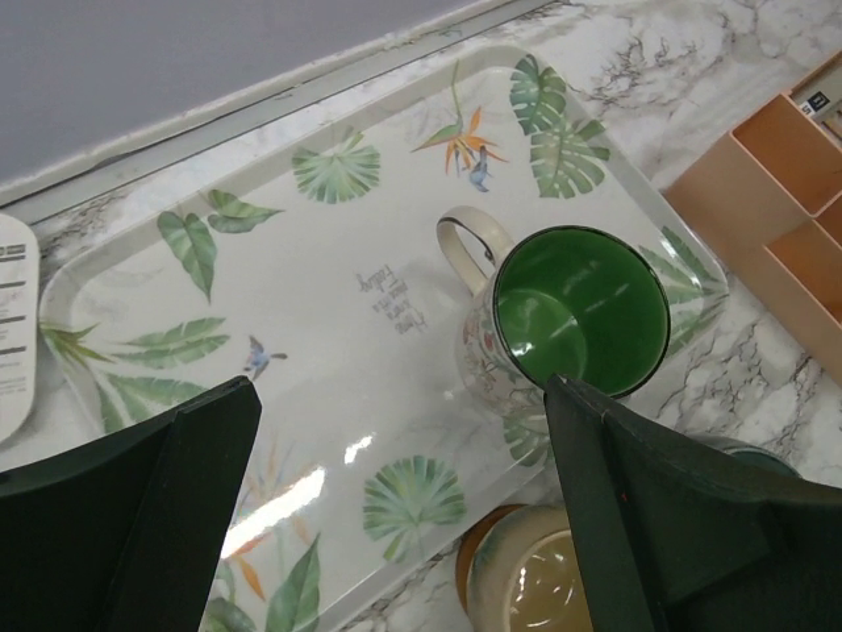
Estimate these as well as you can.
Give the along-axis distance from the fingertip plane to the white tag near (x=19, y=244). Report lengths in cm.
19.4 centimetres

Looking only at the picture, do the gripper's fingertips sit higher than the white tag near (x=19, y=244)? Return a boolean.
false

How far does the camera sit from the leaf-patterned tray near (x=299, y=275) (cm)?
38.4 centimetres

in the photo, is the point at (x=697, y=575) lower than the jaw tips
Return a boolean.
true

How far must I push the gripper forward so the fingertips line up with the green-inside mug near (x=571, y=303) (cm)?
16.8 centimetres

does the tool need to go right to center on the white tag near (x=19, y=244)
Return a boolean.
false

